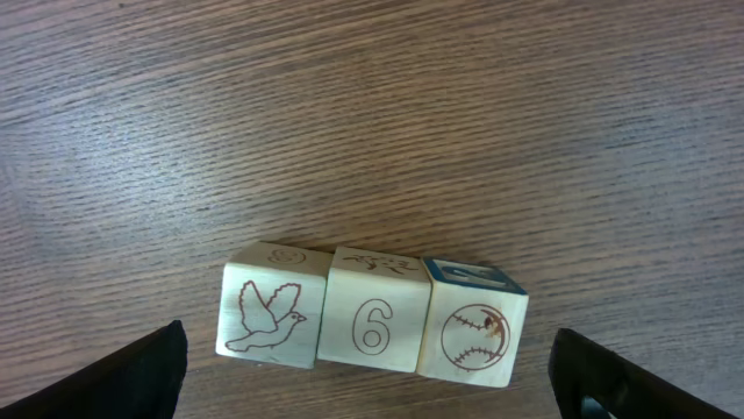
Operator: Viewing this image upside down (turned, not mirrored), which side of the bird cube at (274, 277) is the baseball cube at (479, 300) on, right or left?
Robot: Left.
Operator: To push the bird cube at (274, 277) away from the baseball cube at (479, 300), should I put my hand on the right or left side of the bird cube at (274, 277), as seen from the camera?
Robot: Right.
